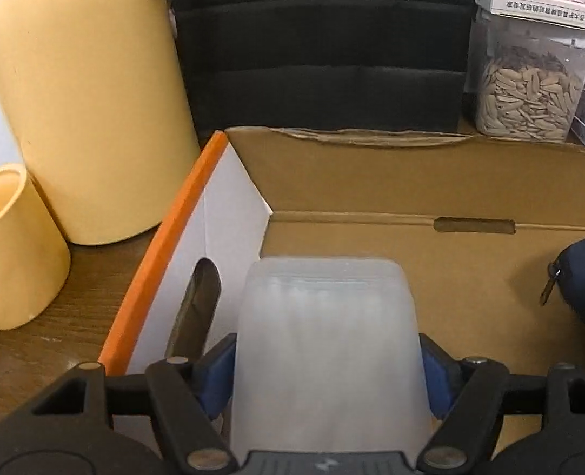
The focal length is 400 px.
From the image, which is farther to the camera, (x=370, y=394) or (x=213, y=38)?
(x=213, y=38)

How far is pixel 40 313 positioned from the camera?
23.9cm

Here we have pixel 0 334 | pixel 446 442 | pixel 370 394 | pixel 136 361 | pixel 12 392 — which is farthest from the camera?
pixel 0 334

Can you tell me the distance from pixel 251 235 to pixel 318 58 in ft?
0.583

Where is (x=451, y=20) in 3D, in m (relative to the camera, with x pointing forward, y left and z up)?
(0.279, -0.127, 0.180)

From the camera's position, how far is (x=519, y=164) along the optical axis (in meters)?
0.215

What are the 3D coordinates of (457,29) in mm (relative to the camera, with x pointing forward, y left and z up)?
(283, -133, 174)

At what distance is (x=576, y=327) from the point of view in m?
0.188

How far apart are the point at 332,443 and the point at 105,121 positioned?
0.223 m

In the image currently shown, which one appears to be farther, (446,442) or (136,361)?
(136,361)

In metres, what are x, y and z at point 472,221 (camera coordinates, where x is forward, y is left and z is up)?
(0.251, -0.120, 0.011)

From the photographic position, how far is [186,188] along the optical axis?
0.192 m

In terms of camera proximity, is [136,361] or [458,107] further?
[458,107]

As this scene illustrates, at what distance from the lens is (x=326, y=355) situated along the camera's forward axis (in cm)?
12.0

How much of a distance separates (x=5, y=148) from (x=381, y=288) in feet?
2.247

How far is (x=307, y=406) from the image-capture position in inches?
4.34

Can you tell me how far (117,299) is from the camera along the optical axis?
0.241 meters

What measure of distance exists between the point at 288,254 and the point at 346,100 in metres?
0.171

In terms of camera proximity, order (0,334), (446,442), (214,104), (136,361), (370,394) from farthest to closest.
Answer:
(214,104)
(0,334)
(136,361)
(370,394)
(446,442)

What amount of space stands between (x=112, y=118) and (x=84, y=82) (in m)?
0.031

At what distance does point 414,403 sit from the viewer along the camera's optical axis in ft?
0.363

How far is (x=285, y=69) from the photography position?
1.097 ft

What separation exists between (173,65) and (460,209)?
0.223 metres
